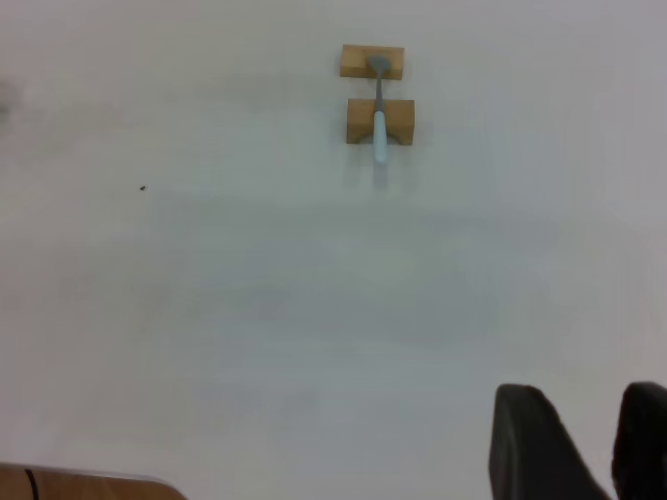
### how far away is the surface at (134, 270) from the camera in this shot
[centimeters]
Roughly 51.4cm.

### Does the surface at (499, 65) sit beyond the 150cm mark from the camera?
no

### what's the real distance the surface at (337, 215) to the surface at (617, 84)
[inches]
Best guess: 12.3in.

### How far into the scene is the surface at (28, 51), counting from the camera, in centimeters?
Its depth is about 63.0cm.

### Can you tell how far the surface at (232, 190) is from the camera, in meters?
It's roughly 0.554m from the lens.

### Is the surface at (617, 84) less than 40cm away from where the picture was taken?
no

